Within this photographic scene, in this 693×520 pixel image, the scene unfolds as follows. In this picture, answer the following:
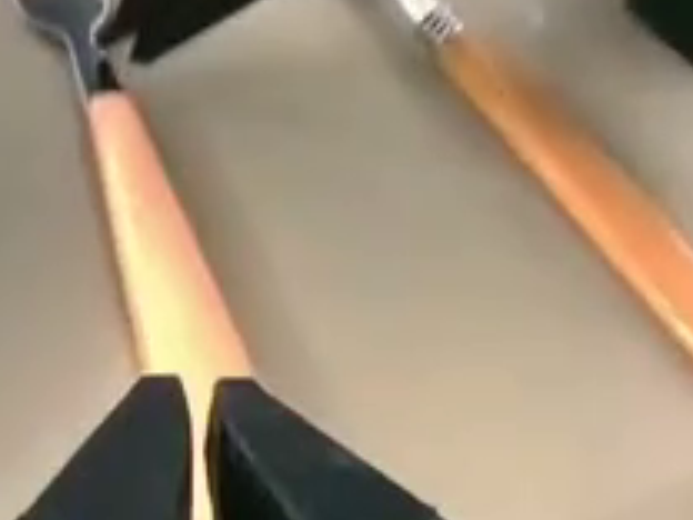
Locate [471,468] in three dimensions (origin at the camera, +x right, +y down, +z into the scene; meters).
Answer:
(0.021, 0.038, 0.207)

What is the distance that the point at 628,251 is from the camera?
235mm

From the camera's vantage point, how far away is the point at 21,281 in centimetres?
21.0

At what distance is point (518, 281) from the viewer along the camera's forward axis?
236 mm

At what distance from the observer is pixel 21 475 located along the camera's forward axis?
18.7cm

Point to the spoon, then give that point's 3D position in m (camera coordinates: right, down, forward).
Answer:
(574, 195), at (0.046, -0.014, 0.244)

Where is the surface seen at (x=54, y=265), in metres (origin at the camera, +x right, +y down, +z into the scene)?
(-0.059, 0.001, 0.214)

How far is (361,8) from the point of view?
279mm

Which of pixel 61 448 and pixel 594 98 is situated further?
pixel 594 98

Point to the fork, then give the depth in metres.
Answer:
[108, 125], 0.227 metres

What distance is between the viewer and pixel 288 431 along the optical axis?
0.299 ft

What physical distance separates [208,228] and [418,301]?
0.148ft

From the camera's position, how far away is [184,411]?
3.76 inches

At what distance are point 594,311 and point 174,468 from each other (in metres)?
0.165

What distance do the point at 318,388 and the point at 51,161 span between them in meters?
0.077

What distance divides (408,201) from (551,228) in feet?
0.101

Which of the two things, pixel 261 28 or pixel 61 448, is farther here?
pixel 261 28

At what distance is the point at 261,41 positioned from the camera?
0.867 ft
